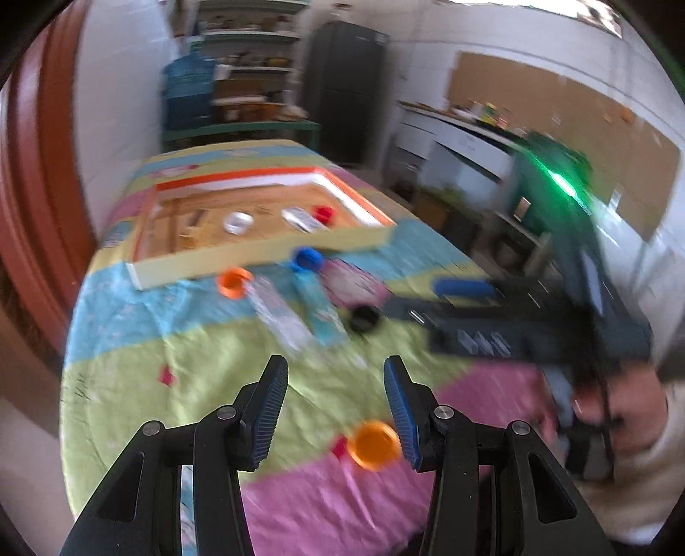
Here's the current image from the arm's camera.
how far away is the spot at pixel 358,240 from the camera in this shot
I need it in millimetres. Reply in plain English.
=> It's 304mm away.
distance from camera to the spot at pixel 309,226, in millimetres? Reply in plain English.
=> That's 313mm.
What's the range from the camera to the spot at pixel 189,134, in millimetres? Reply in plain English.
=> Depth: 922mm.
Estimate the true distance between the spot at pixel 443,366 and the spot at pixel 309,226. I need it in millimetres. Reply in plain English.
=> Around 218mm.
